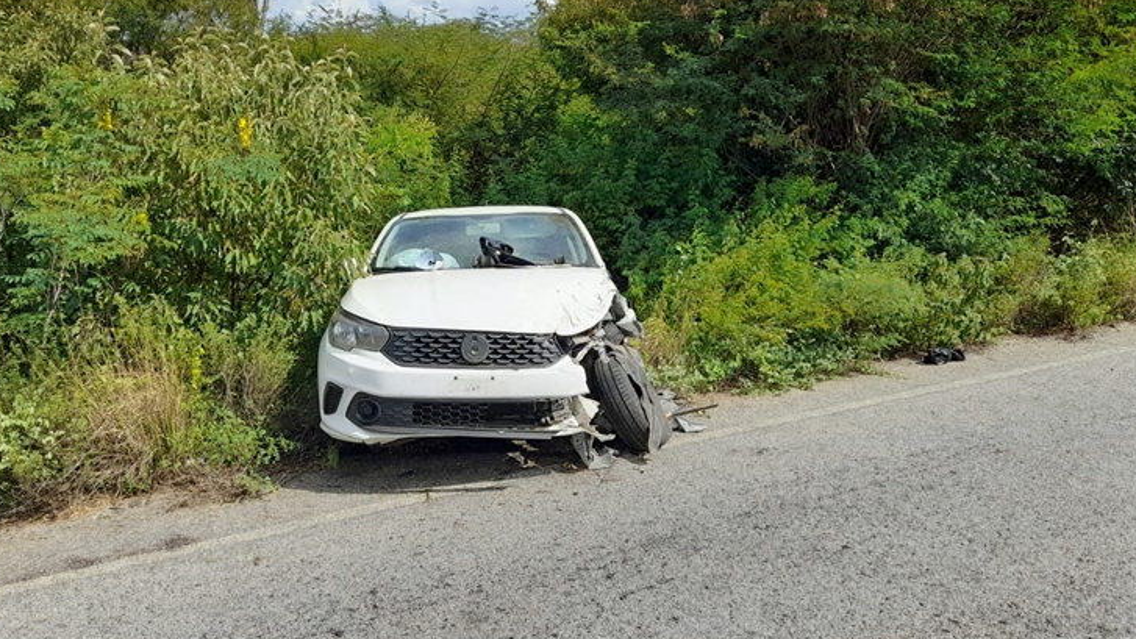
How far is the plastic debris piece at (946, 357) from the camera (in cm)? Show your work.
Edges: (922, 356), (965, 356)
True size: about 39.1 cm
Size in the image = 965 - 922 = 43 px
Focal length: about 820 px
Distance = focal length * true size / size in the image = 820 * 39.1 / 43 = 745.6 cm
